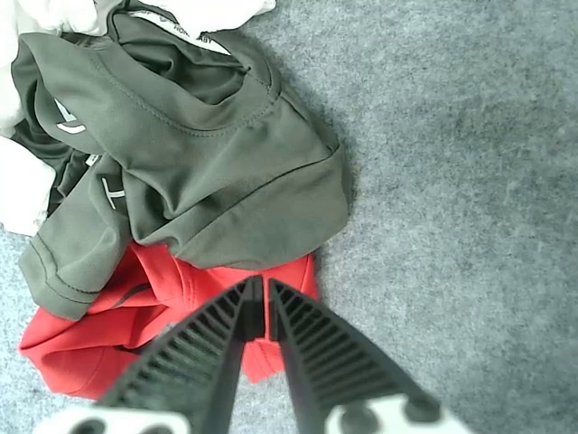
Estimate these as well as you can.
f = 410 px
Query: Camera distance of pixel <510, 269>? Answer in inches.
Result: 9.6 inches.
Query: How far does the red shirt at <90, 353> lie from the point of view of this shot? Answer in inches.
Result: 9.3 inches.
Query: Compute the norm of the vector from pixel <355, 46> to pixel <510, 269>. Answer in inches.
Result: 6.5 inches.
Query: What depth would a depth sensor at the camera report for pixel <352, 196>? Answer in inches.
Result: 10.2 inches.
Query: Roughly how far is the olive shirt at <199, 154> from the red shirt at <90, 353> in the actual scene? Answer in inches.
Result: 5.2 inches.
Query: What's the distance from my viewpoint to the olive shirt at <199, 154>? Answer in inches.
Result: 9.0 inches.
